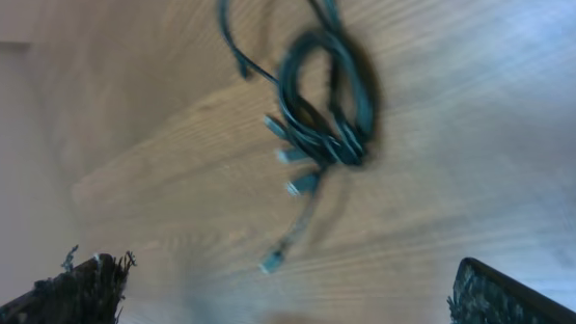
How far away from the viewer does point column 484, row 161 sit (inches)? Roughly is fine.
~8 inches
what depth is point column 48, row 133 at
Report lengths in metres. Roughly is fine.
~0.90 metres
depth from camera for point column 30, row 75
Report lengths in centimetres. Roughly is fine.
~90 centimetres
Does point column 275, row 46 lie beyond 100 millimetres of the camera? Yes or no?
yes
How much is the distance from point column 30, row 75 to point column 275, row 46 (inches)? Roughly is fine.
~36 inches
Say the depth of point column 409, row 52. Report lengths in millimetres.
~226 millimetres
